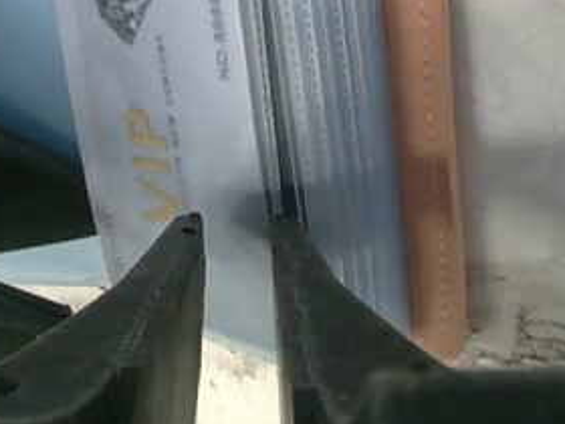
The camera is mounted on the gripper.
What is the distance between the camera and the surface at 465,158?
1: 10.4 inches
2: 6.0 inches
2

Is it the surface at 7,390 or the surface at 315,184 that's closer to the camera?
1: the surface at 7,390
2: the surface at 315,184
1

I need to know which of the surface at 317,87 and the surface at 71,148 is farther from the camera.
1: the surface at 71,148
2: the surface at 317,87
1

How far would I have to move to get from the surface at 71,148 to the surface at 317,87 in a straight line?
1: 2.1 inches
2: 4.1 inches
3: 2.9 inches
3

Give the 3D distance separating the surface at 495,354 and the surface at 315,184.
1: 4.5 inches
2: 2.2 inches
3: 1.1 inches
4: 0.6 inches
2

